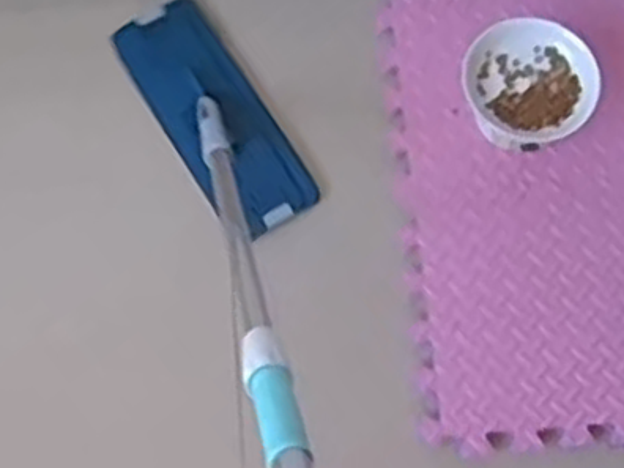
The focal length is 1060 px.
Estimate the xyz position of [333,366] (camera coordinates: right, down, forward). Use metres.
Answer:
(0.026, 0.164, 1.325)

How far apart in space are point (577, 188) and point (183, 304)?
1.667 feet

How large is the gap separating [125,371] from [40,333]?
0.460ft

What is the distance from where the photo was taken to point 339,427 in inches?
52.02

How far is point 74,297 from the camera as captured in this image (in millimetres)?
1391

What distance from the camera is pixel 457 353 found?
1206 mm

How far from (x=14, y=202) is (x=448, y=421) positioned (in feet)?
2.109

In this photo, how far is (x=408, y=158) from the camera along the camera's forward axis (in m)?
1.302

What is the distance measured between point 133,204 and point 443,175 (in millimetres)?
422

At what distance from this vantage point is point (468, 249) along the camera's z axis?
1.246 meters

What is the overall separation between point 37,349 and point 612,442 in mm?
708

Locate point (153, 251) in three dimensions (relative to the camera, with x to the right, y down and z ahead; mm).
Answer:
(-208, 23, 1400)

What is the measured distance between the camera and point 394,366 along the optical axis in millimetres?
1320

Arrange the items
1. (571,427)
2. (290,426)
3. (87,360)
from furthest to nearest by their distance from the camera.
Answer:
1. (87,360)
2. (571,427)
3. (290,426)

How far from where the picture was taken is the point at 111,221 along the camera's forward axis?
142.2 centimetres

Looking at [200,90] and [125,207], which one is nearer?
[200,90]

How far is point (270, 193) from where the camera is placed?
1265 millimetres

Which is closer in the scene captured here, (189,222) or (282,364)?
(282,364)

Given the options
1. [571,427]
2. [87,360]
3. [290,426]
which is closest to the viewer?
[290,426]

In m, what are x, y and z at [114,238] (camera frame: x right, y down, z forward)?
(-0.263, 0.006, 1.415)

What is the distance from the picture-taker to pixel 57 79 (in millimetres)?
1445

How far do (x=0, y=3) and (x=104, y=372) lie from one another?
0.519 metres

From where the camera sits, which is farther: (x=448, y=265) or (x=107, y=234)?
(x=107, y=234)
